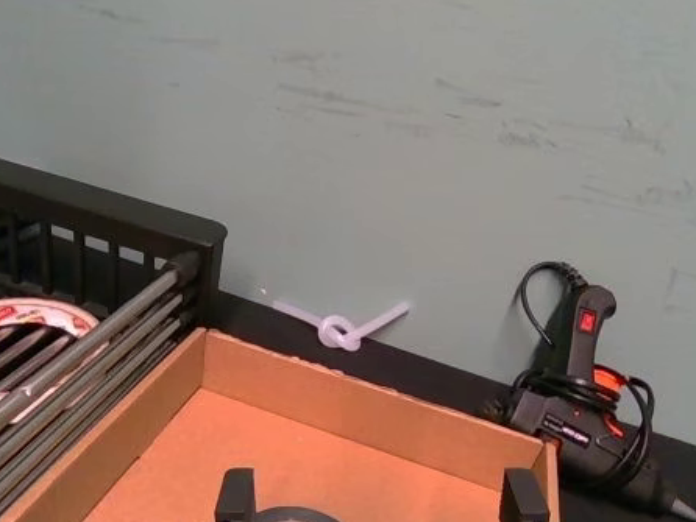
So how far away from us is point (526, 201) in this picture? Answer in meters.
0.368 meters.
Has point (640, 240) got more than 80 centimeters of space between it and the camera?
No.
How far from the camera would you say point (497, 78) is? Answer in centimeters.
34.9 centimeters.
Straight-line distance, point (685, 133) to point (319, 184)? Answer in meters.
0.215 meters.
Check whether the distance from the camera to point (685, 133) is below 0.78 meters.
Yes.
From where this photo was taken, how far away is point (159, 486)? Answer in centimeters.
28.3 centimeters.
